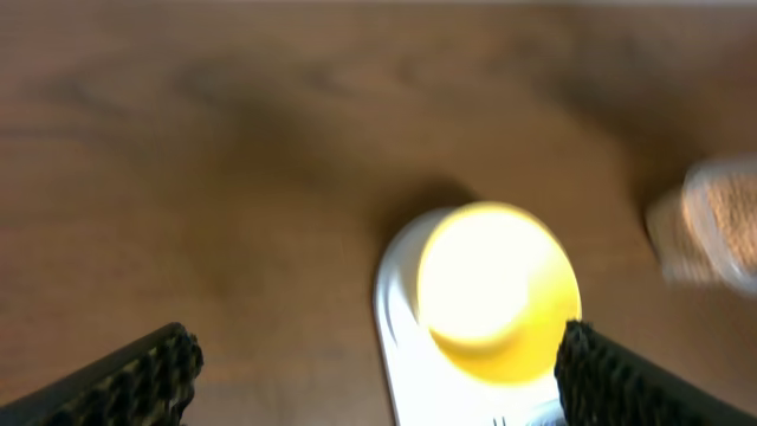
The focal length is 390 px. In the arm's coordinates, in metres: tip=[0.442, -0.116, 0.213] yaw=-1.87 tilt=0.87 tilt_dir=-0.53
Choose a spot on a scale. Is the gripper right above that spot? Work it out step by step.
Scale: pixel (440, 397)
Spot straight below the gripper: (302, 361)
Error right in the picture ≈ 0.100 m
Error up in the picture ≈ -0.023 m
Picture right, in the arm's axes = (cos(yaw), sin(yaw)) = (cos(-1.87), sin(-1.87)) = (-0.295, -0.956)
Picture up, in the arm's axes = (-sin(yaw), cos(yaw)) = (0.956, -0.295)
Move = error right · picture right + error up · picture up = 0.100 · (-0.295, -0.956) + (-0.023) · (0.956, -0.295) = (-0.051, -0.089) m
Target = tip + move = (0.442, -0.116) + (-0.051, -0.089) = (0.391, -0.205) m
Length of the move = √((-0.051)² + (-0.089)²) = 0.103 m
Lined up (within 0.02 m)? 0.103 ≥ 0.02, so no
